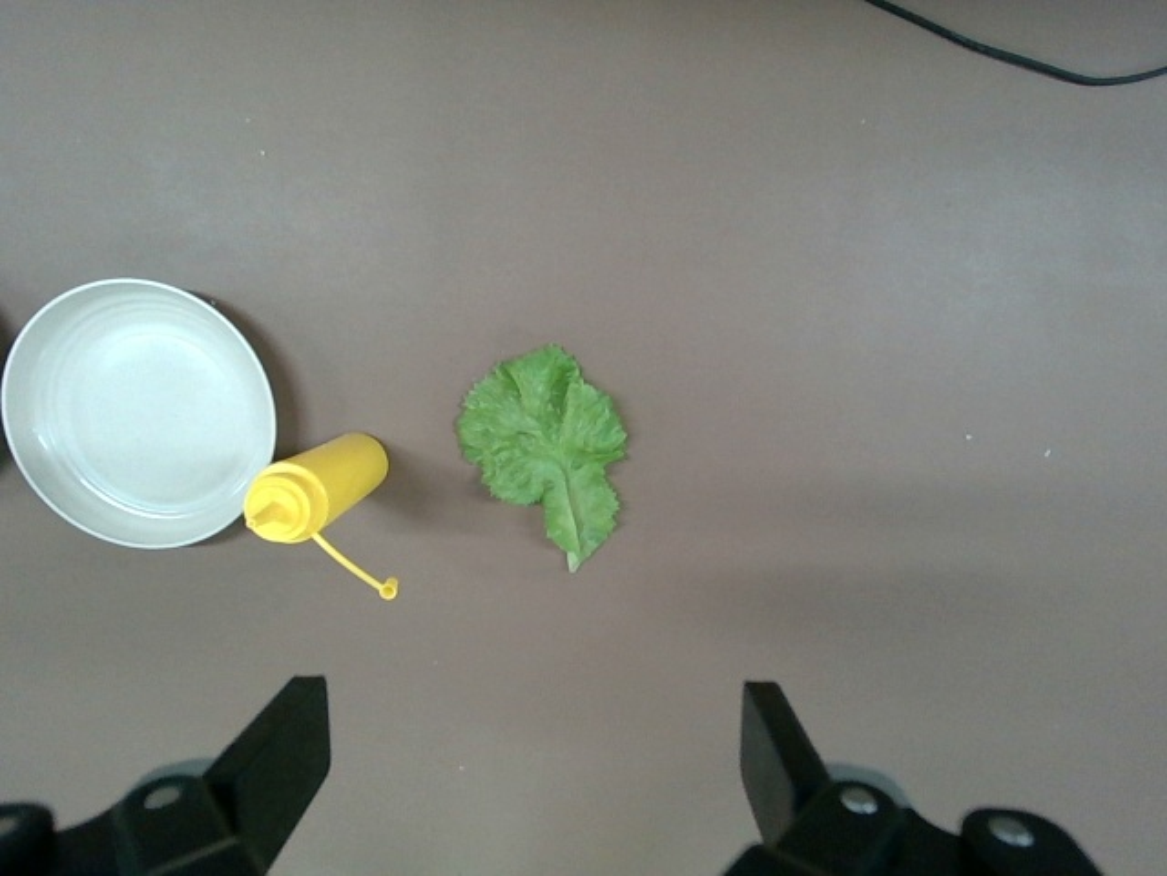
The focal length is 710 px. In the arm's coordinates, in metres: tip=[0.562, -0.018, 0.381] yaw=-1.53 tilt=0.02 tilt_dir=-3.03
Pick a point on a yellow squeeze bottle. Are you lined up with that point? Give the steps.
Yellow squeeze bottle: pixel (305, 491)
Going straight down, the gripper lands at: (567, 456)
Error right in the picture ≈ -0.145 m
Error up in the picture ≈ 0.002 m
Picture right, in the arm's axes = (cos(yaw), sin(yaw)) = (cos(-1.53), sin(-1.53)) = (0.041, -0.999)
Picture up, in the arm's axes = (-sin(yaw), cos(yaw)) = (0.999, 0.041)
Move = error right · picture right + error up · picture up = -0.145 · (0.041, -0.999) + 0.002 · (0.999, 0.041) = (-0.004, 0.145) m
Goal = tip + move = (0.562, -0.018) + (-0.004, 0.145) = (0.558, 0.127) m
Distance to move = √((-0.004)² + 0.145²) = 0.145 m
Lined up (within 0.02 m)? 0.145 ≥ 0.02, so no
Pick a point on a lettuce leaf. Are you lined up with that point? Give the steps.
Lettuce leaf: pixel (540, 433)
Going straight down, the gripper lands at: (567, 456)
Error right in the picture ≈ -0.020 m
Error up in the picture ≈ 0.017 m
Picture right, in the arm's axes = (cos(yaw), sin(yaw)) = (cos(-1.53), sin(-1.53)) = (0.041, -0.999)
Picture up, in the arm's axes = (-sin(yaw), cos(yaw)) = (0.999, 0.041)
Move = error right · picture right + error up · picture up = -0.020 · (0.041, -0.999) + 0.017 · (0.999, 0.041) = (0.016, 0.021) m
Goal = tip + move = (0.562, -0.018) + (0.016, 0.021) = (0.578, 0.003) m
Distance to move = √(0.016² + 0.021²) = 0.026 m
Lined up (within 0.02 m)? 0.026 ≥ 0.02, so no
